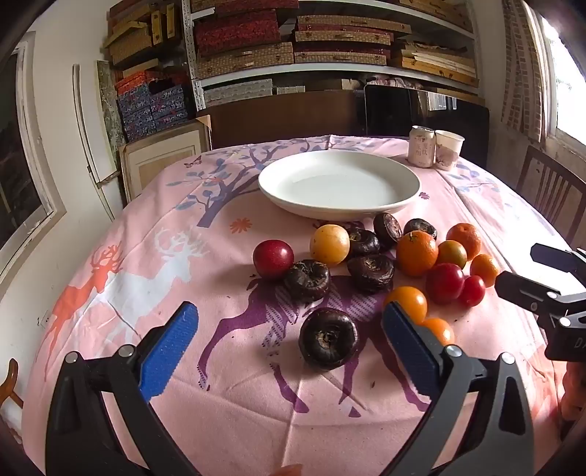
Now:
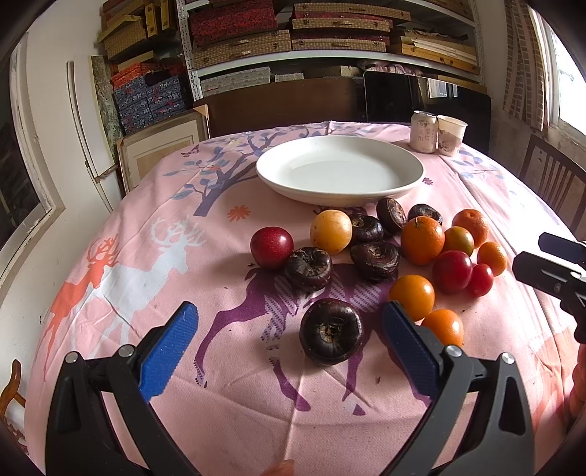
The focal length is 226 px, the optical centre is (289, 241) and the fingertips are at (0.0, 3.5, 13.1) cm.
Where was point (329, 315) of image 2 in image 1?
[326, 323]
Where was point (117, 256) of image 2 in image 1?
[121, 263]
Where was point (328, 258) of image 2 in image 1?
[326, 270]
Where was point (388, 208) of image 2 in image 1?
[384, 223]
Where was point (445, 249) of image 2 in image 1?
[439, 262]
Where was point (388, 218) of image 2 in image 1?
[384, 232]
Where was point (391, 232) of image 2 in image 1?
[387, 245]
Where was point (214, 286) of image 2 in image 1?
[216, 295]
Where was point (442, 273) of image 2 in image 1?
[435, 285]
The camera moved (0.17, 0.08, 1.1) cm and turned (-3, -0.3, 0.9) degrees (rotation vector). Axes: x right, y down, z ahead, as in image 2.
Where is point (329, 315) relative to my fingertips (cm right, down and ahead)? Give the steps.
Same point in image 1: (326, 323)
Lens distortion: small
Corrected for the turn = (326, 323) rotated by (3, 0.3, -0.9) degrees = (328, 309)
Parallax in y = 309 - 315 = -6 px, too small to triangulate
Depth ≈ 13.3 cm
Right of the camera ≈ 2.4 cm
Down from the camera ≈ 4.6 cm
Offset = (right, down, depth) - fingertips = (2.4, 4.6, 13.3) - (0.0, 3.5, 13.1) = (2.4, 1.1, 0.2) cm
Between the fingers? maybe
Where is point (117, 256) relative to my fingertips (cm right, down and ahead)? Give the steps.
Same point in image 1: (121, 263)
Lens distortion: too large to triangulate
Depth ≈ 23.8 cm
Right of the camera ≈ -23.2 cm
Down from the camera ≈ 2.1 cm
Offset = (right, down, depth) - fingertips = (-23.2, 2.1, 23.8) - (0.0, 3.5, 13.1) = (-23.2, -1.4, 10.7) cm
Between the fingers? no
